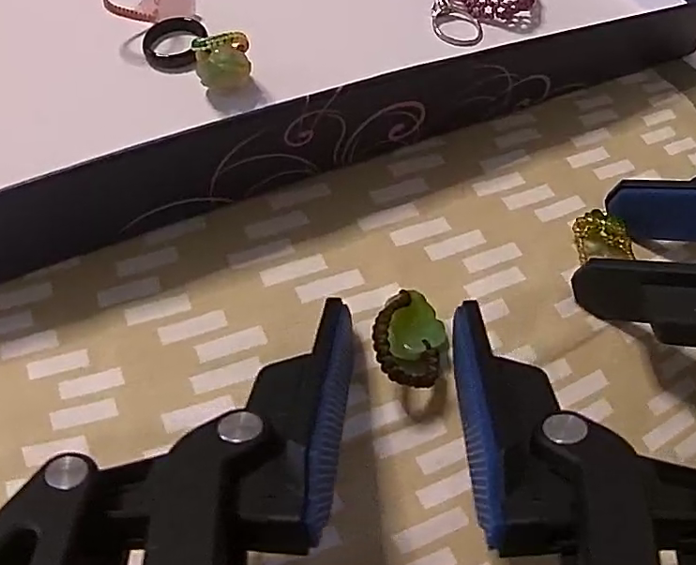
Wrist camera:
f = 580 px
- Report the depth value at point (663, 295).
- 4.5 in
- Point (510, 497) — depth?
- 2.9 in
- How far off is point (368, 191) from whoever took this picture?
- 6.0 in
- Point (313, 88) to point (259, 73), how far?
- 0.7 in
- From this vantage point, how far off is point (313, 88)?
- 6.6 in
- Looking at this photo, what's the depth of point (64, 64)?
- 6.5 in
